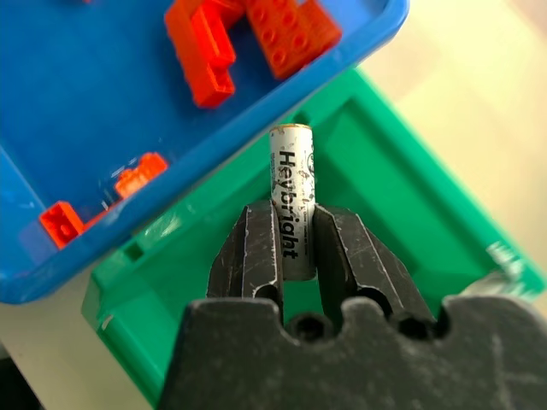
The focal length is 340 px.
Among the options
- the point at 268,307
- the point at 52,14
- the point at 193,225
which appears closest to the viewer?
the point at 268,307

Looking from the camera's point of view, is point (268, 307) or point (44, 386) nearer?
point (268, 307)

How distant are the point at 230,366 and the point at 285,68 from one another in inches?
6.97

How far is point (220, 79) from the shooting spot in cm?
20.0

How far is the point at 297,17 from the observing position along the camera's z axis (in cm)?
18.8

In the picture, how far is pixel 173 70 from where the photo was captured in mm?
210

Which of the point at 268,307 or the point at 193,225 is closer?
the point at 268,307

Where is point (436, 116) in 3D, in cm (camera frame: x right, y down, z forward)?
(10.2, -5.4, 20.4)

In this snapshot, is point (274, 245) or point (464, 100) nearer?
point (274, 245)

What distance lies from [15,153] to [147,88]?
0.089 meters

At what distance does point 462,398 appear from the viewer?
0.151 ft

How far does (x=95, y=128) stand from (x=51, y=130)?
2.7cm

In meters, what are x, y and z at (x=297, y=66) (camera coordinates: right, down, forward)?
(0.016, -0.079, 0.192)

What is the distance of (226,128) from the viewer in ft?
0.496

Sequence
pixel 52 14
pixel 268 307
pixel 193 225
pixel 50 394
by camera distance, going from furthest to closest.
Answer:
pixel 52 14, pixel 50 394, pixel 193 225, pixel 268 307

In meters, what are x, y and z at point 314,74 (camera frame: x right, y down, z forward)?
(0.021, -0.061, 0.157)

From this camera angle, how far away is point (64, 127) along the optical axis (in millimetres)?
207

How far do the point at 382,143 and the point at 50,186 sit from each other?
19.0 centimetres

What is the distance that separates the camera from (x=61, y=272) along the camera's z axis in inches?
5.64

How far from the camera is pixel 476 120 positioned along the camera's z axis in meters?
0.206

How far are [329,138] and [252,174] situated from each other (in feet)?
0.149

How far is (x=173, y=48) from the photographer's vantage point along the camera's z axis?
0.689ft

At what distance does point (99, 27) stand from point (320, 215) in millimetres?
209
